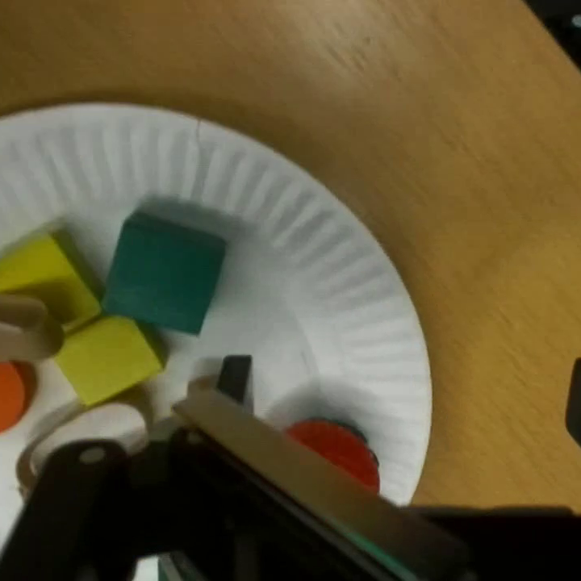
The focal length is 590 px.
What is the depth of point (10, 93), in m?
0.200
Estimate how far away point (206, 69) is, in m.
0.204
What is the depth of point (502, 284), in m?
0.234
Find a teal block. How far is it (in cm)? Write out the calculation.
Location: (168, 257)
Edges: (113, 259), (215, 288)
Size in the image = √((215 - 113)² + (288 - 259)²) = 106 px
True size ≈ 3.4 cm
Distance from the camera = focal length × true size / size in the image = 590 × 3.4 / 106 = 18.9 cm
